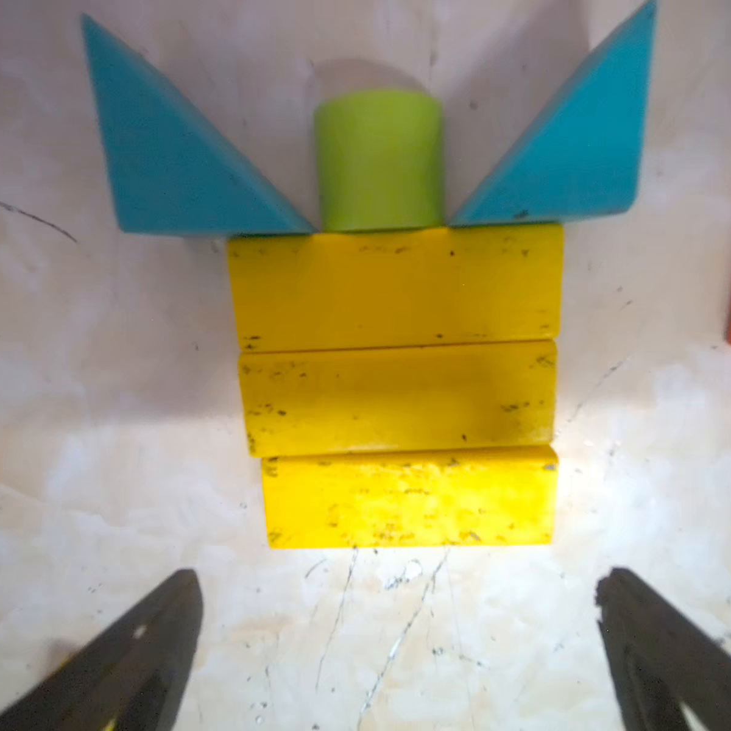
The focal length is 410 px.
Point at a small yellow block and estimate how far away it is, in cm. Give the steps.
Position in the image: (463, 496)
Edge pixels: (266, 506), (555, 494)
Apparent size = √((555 - 266)² + (506 - 494)²) = 289 px
True size ≈ 8.9 cm
Depth = focal length · true size / apparent size = 410 · 8.9 / 289 = 12.6 cm
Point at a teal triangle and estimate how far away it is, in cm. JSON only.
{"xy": [187, 186], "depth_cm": 9.1}
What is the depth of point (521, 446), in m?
0.13
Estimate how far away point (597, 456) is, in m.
0.14
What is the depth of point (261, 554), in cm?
14.7
